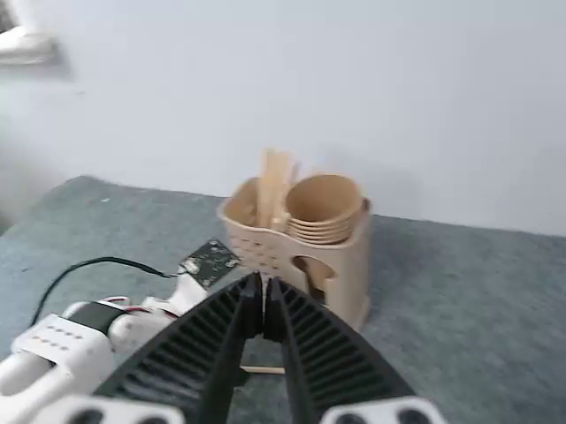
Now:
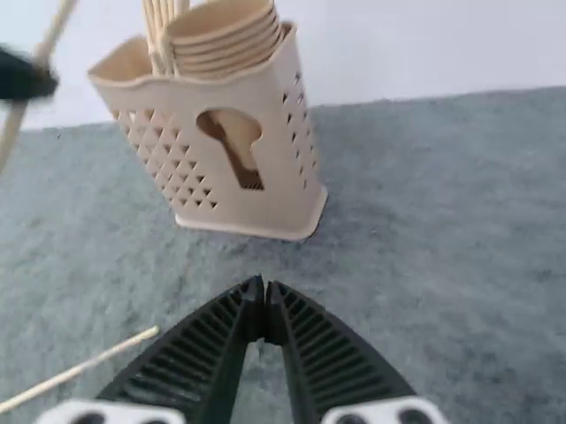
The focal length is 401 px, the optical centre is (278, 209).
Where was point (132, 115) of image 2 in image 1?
[244, 241]
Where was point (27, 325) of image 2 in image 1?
hidden
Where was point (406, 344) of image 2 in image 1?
out of view
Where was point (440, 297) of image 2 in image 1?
[440, 403]
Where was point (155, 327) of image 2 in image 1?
hidden
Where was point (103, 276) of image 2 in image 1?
hidden
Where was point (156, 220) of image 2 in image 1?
hidden
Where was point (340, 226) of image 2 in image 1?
[373, 334]
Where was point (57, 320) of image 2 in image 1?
hidden
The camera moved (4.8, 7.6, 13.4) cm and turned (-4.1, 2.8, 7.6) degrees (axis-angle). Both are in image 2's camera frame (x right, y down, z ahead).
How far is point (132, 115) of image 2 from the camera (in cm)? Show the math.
Same point in image 1: (244, 241)
Lens distortion: small
With the camera's turn undone = (244, 241) rotated by (4.1, -2.8, -7.6) degrees = (227, 218)
Parallax in y = 218 - 115 = 103 px
Pixels from centre = 218 - 209 = 9 px
Depth = (focal length * move down - pixels from centre * move ahead) / parallax = (401 * 7.6 - 9 * 13.4) / 103 = (3047.6 - 120.6) / 103 = 2927 / 103 = 28.4 cm
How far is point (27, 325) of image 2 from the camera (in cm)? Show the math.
Same point in image 1: hidden, so can't triangulate
Depth ~ 33.5 cm
